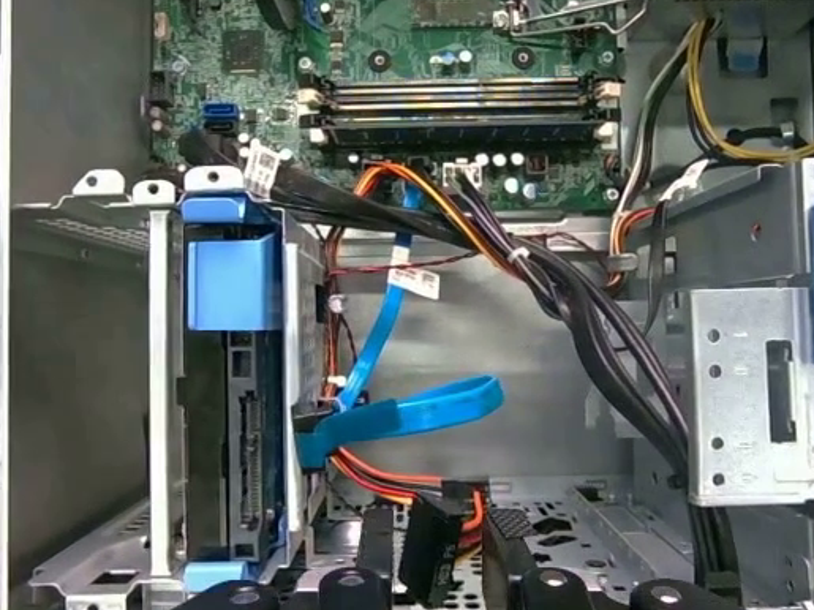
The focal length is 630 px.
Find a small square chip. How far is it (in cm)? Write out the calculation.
Location: (241, 45)
Edges: (222, 51), (264, 51)
Span in pixels = 264 - 222 = 42 px
Actual span ≈ 2.2 cm
Depth = focal length * actual span / span in pixels = 630 * 2.2 / 42 = 33.0 cm
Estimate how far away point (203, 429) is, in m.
0.18
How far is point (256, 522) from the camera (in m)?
0.18
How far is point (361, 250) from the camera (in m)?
0.34
